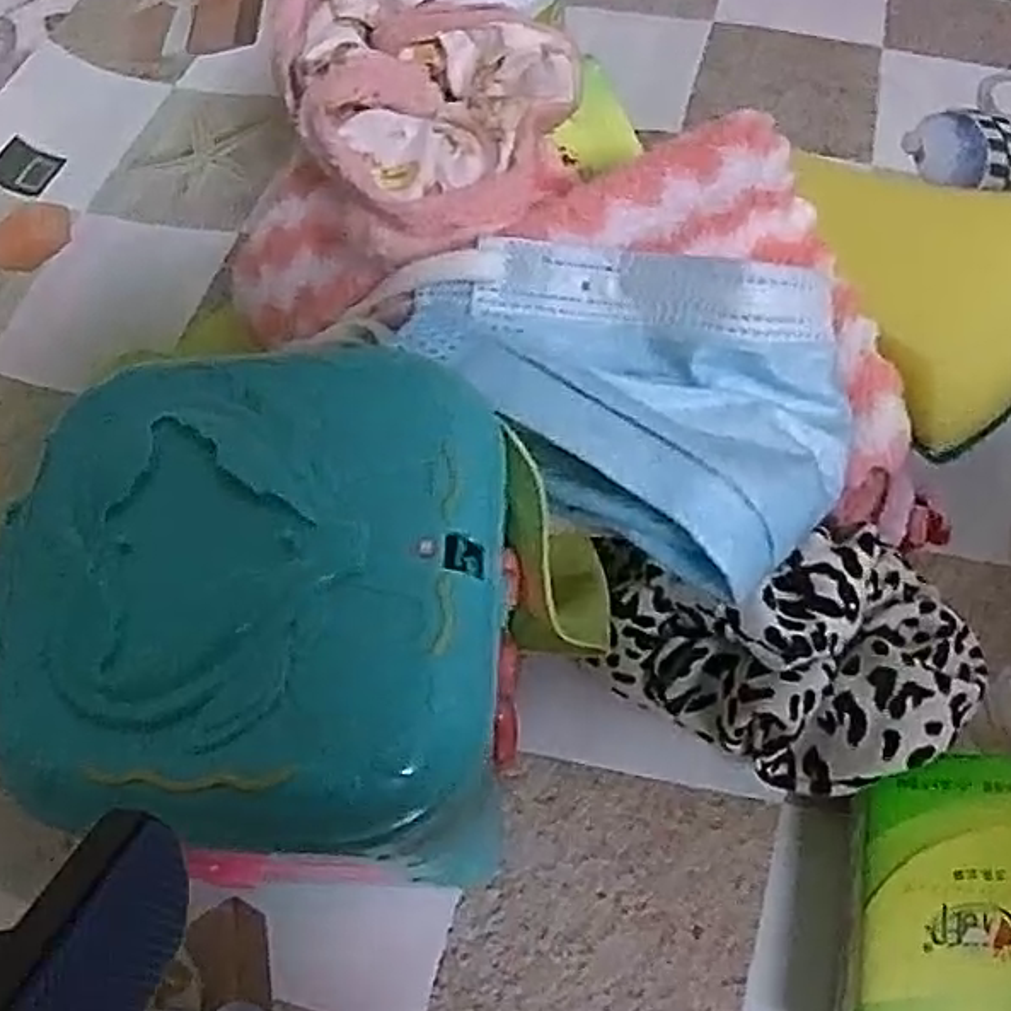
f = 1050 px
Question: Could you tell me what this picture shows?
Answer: A teal plastic case, a light blue face mask, a black-and-white spotted fabric item, pink fuzzy fabric and some yellow and green items lie together on a checkered, patterned surface.

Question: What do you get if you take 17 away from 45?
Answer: 28

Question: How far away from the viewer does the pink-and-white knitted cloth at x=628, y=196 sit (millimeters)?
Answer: Roughly 204 mm from the viewpoint.

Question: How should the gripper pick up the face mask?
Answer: Gently, by its edge or ear loop.

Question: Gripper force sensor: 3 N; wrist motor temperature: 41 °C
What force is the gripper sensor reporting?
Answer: 3 N

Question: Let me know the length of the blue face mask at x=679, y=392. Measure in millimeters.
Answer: Roughly 86 mm at its longest.

